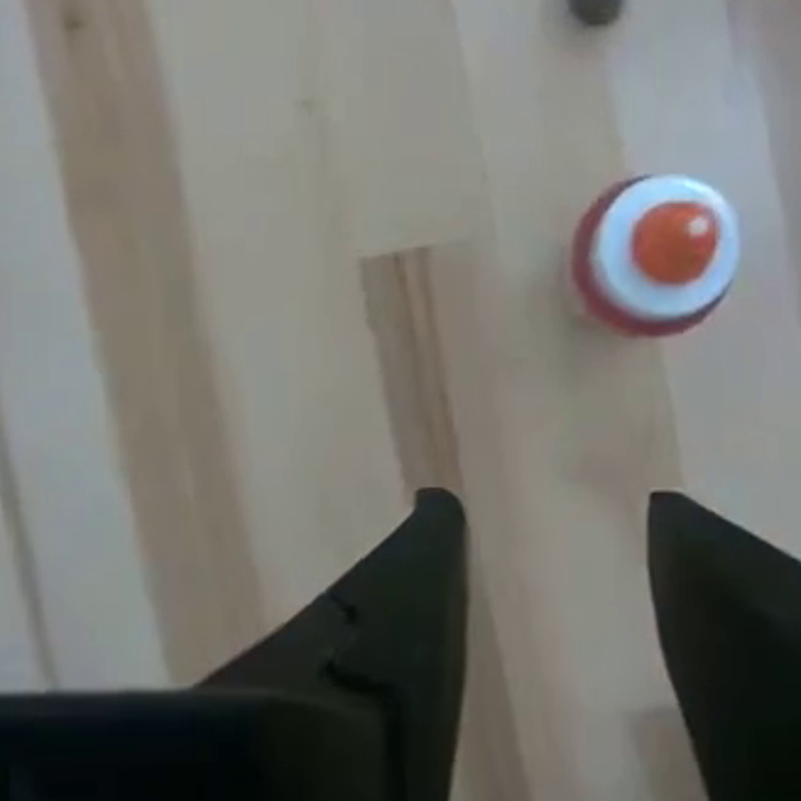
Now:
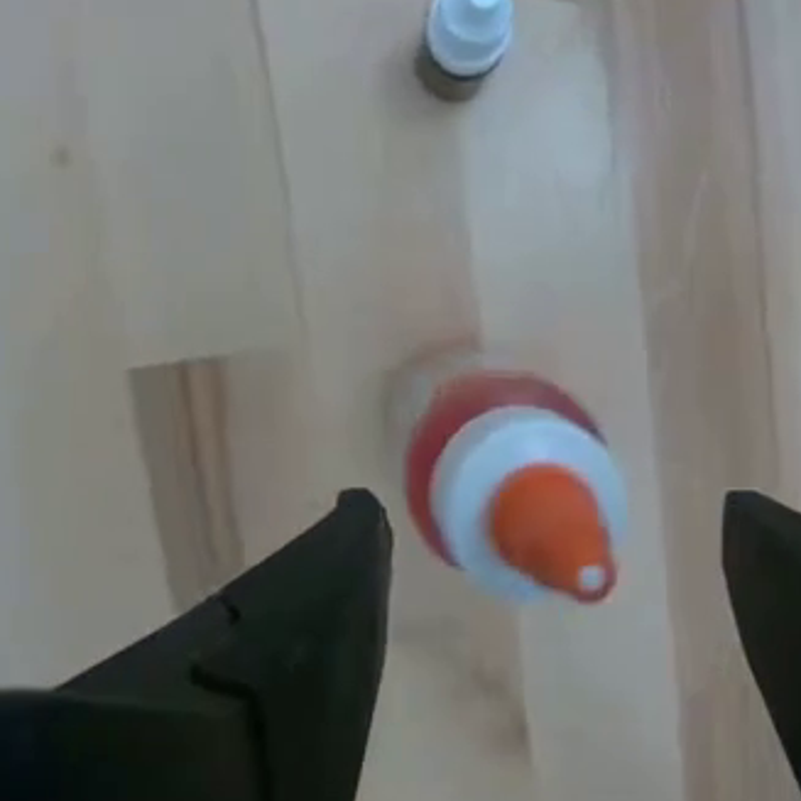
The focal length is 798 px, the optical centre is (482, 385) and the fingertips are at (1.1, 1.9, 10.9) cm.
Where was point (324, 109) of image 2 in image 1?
[497, 43]
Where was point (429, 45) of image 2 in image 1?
out of view
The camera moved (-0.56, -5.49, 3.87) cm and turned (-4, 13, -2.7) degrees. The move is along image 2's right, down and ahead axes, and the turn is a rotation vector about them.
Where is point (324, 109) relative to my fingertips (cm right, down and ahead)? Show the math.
In image 1: (497, 43)
Lens distortion: small
Corrected for the turn = (497, 43) rotated by (4, -13, 2.7) degrees = (329, -36)
Disparity in y = -36 - 109 = -145 px
Pixels from centre = -36 - 385 = -421 px
Depth = (focal length * move down - pixels from centre * move ahead) / disparity = (798 * (-5.49) - (-421) * 3.87) / (-145) = (-4381.02 - (-1629.27)) / (-145) = -2751.75 / (-145) = 19.0 cm
Right of the camera = (x - centre x) * depth / focal length = (324 - 482) * 19.0 / 798 = -3.8 cm
Down from the camera = (y - centre y) * depth / focal length = (109 - 385) * 19.0 / 798 = -6.6 cm
From the fingertips = (right, down, depth) - fingertips = (-3.8, -6.6, 19.0) - (1.1, 1.9, 10.9) = (-4.9, -8.5, 8.1) cm
Between the fingers? no
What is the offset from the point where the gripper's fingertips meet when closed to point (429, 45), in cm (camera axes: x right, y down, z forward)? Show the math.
In image 1: out of view, so can't triangulate
Depth by eye: about 16.8 cm
Right of the camera = (x - centre x) * depth / focal length = (429 - 482) * 16.8 / 798 = -1.1 cm
Down from the camera = (y - centre y) * depth / focal length = (45 - 385) * 16.8 / 798 = -7.2 cm
From the fingertips = (right, down, depth) - fingertips = (-1.1, -7.2, 16.8) - (1.1, 1.9, 10.9) = (-2.2, -9.1, 5.9) cm
Between the fingers? no
